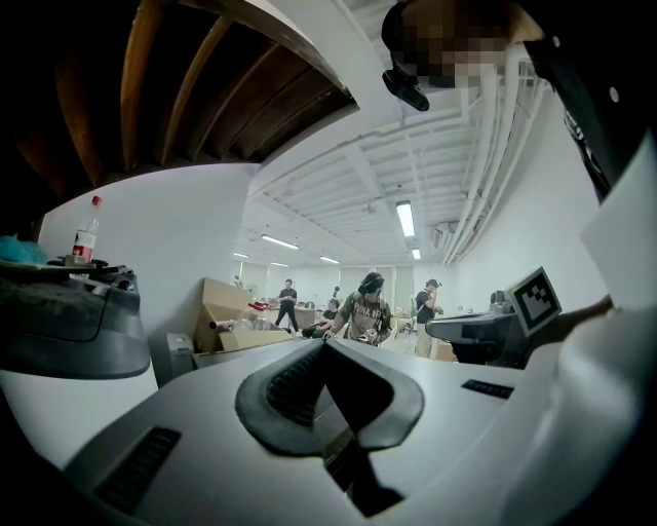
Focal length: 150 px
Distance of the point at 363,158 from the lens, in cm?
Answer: 148.9 cm, roughly.
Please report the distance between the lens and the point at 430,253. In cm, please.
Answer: Its depth is about 420.0 cm.
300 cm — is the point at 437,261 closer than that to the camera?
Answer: Nope
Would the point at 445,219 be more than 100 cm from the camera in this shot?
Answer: Yep
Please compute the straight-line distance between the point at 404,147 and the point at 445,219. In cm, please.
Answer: Around 202.3 cm.
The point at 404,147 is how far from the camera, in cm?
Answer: I'd say 129.3 cm.
